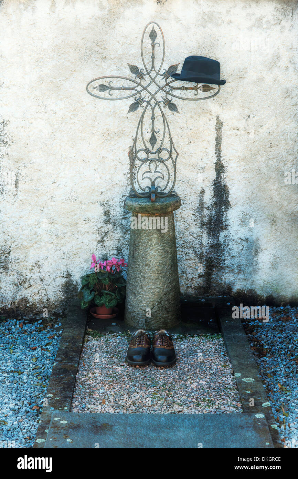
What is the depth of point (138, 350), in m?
3.859
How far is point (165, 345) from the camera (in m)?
3.822
